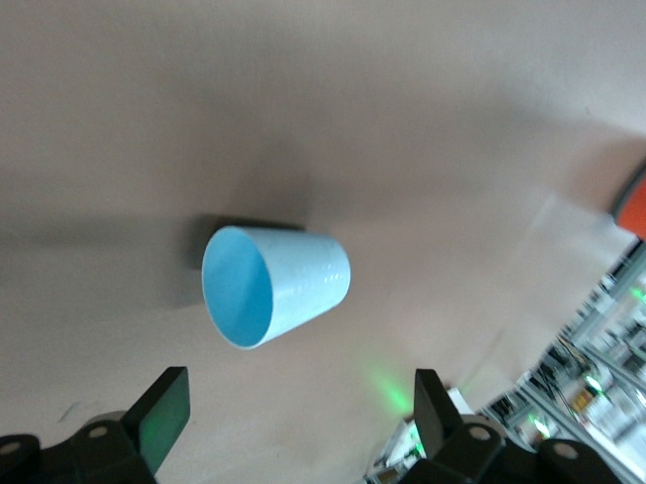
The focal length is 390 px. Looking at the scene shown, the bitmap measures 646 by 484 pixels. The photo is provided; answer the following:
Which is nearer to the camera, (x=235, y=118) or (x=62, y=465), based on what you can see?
(x=62, y=465)

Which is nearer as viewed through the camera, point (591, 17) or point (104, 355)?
point (104, 355)

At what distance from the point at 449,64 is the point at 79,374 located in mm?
338

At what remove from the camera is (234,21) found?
0.626 feet

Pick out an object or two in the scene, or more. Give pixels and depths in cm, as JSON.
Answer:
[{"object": "cup", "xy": [275, 284], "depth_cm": 22.1}]

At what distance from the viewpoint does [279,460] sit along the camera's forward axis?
1.685 ft

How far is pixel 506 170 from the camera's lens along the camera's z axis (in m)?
0.430

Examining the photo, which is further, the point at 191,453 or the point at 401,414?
the point at 401,414

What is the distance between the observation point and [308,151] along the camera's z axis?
0.857 ft

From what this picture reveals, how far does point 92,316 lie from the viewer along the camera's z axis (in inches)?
9.32

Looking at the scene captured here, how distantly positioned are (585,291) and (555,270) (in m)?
0.406

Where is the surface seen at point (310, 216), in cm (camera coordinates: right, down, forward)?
(-1.2, -2.3, 29.6)

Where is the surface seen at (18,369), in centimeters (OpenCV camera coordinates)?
(-18.1, 7.3, 22.9)

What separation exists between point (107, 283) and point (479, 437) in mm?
215

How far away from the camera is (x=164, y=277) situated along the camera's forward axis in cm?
25.1

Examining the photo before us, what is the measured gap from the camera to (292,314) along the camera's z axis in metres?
0.238

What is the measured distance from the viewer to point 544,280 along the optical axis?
30.09 inches

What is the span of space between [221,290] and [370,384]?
0.356 meters
